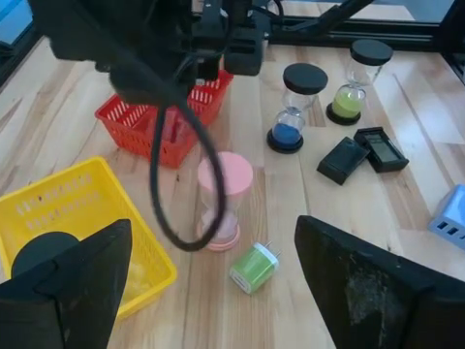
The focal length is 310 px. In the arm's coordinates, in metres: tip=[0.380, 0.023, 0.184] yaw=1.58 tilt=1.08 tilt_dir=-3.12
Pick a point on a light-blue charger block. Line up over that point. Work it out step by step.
Light-blue charger block: at (463, 223)
Spot straight below the gripper: below the picture
Offset right in the picture ≈ 0.252 m
Offset up in the picture ≈ 0.110 m
Picture right, in the arm's axes = (cos(yaw), sin(yaw)) = (cos(1.58), sin(1.58)) = (-0.009, 1.000)
Picture up, in the arm's axes = (-sin(yaw), cos(yaw)) = (-1.000, -0.009)
Move = offset right × picture right + offset up × picture up = 0.252 × (-0.009, 1.000) + 0.110 × (-1.000, -0.009) = (-0.112, 0.251) m
Goal = tip + move = (0.380, 0.023) + (-0.112, 0.251) = (0.268, 0.274) m
Distance to move = √((-0.112)² + 0.251²) = 0.275 m
Lined up before the move (within 0.02 m)? 0.275 ≥ 0.02, so no
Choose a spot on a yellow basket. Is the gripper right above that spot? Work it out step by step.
Yellow basket: at (74, 203)
Spot straight below the gripper: below the picture
Offset right in the picture ≈ -0.135 m
Offset up in the picture ≈ 0.141 m
Picture right, in the arm's axes = (cos(yaw), sin(yaw)) = (cos(1.58), sin(1.58)) = (-0.009, 1.000)
Picture up, in the arm's axes = (-sin(yaw), cos(yaw)) = (-1.000, -0.009)
Move = offset right × picture right + offset up × picture up = -0.135 × (-0.009, 1.000) + 0.141 × (-1.000, -0.009) = (-0.140, -0.136) m
Goal = tip + move = (0.380, 0.023) + (-0.140, -0.136) = (0.240, -0.113) m
Distance to move = √((-0.140)² + (-0.136)²) = 0.195 m
Lined up (within 0.02 m)? 0.195 ≥ 0.02, so no
